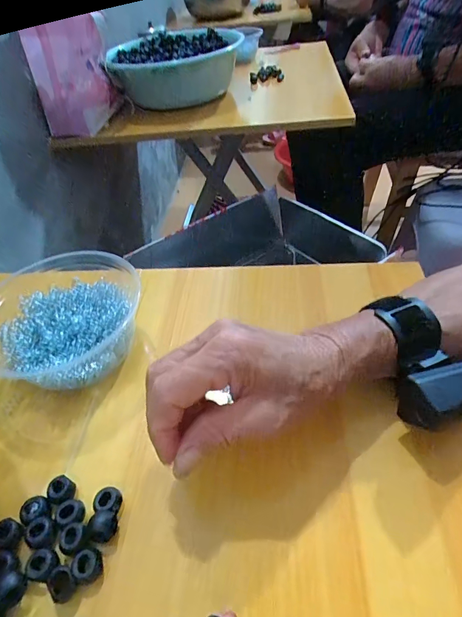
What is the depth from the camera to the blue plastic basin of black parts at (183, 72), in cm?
83.2
